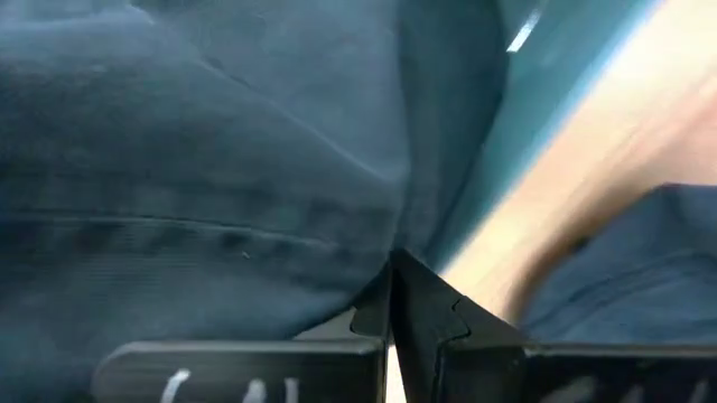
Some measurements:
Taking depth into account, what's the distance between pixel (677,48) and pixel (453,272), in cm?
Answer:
They're about 14.1 cm apart.
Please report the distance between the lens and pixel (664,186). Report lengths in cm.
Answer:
About 14.6 cm.
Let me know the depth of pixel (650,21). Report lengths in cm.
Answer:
It's 15.4 cm away.
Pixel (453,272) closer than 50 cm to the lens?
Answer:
yep
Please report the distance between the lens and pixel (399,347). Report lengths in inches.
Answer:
Pixel (399,347) sits about 3.5 in away.
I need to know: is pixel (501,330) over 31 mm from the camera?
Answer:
yep
